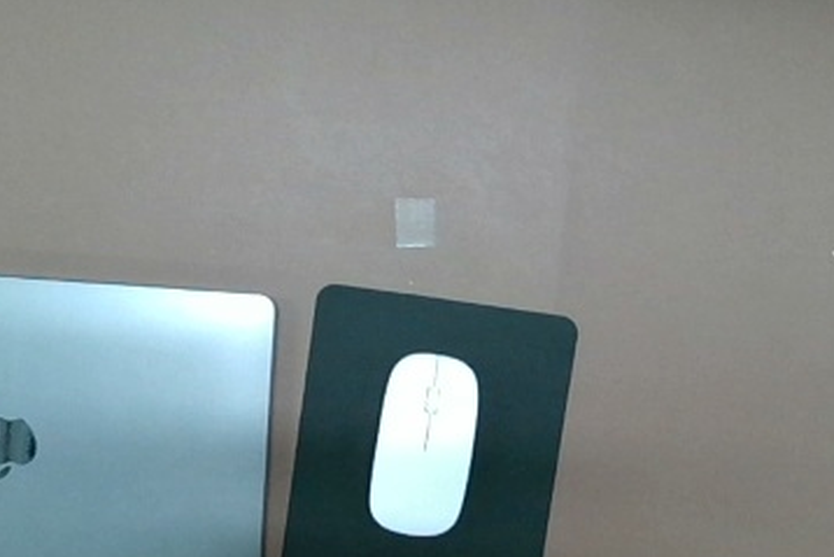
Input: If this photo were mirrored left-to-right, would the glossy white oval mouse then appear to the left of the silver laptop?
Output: yes
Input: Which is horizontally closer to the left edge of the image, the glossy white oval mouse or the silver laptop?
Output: the silver laptop
